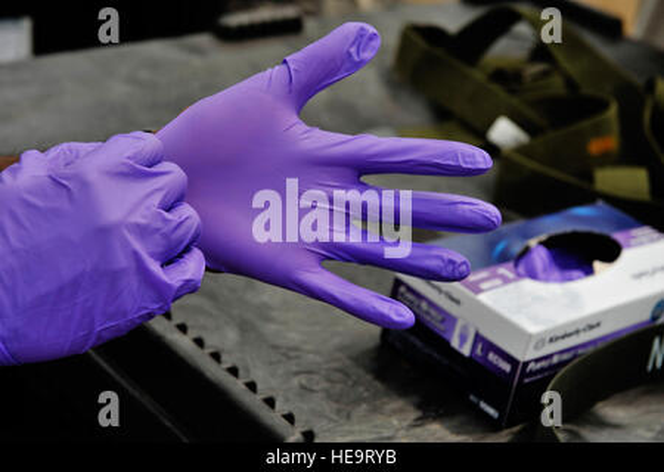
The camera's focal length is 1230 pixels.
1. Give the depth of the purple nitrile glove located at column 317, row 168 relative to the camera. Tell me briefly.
It's about 0.697m away.
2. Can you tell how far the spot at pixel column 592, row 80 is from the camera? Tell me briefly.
It's about 1.019m away.
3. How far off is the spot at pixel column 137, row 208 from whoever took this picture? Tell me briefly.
Its depth is about 0.649m.
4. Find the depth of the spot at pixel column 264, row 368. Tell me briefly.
The depth is 0.745m.
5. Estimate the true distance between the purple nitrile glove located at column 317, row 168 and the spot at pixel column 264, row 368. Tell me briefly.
About 0.131m apart.
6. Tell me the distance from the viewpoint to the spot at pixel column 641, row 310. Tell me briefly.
0.727m or so.
